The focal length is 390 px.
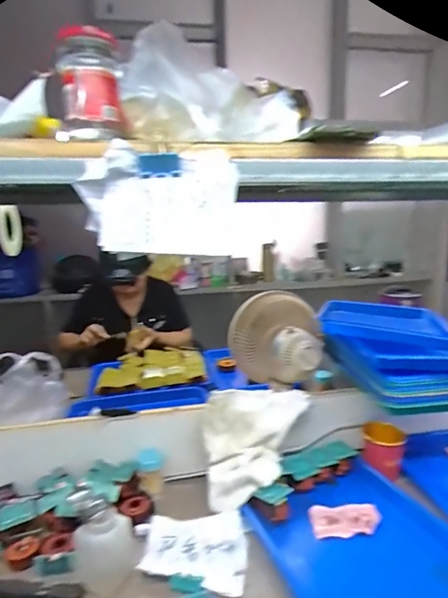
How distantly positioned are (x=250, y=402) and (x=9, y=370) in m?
0.479

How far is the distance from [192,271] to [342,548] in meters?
1.708

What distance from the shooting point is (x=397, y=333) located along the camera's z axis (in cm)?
70.2

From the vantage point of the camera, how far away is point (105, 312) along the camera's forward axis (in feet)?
4.922

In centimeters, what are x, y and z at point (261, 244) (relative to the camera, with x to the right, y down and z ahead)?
(24.3, -34.8, 248.7)

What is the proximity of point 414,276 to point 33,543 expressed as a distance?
8.013 ft

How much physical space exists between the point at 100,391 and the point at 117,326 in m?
0.526

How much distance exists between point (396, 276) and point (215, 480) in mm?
2171

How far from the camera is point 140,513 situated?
0.615 m

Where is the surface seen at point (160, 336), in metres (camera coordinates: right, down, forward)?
(-0.232, 0.137, 1.424)

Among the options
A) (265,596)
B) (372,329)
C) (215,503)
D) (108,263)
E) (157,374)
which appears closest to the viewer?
(265,596)

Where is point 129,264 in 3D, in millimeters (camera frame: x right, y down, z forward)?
(-332, -121, 1368)

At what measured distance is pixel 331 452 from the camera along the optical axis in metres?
0.713

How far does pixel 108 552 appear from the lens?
0.529m

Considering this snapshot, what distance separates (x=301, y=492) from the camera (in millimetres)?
656

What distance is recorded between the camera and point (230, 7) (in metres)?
2.124

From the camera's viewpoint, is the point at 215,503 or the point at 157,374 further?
the point at 157,374

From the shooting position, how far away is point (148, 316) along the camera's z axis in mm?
1519

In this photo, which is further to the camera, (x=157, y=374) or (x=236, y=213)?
(x=236, y=213)

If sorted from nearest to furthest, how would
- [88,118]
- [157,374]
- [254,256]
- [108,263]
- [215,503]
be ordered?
[88,118]
[215,503]
[157,374]
[108,263]
[254,256]

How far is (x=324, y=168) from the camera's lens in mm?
443

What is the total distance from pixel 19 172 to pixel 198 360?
2.917ft
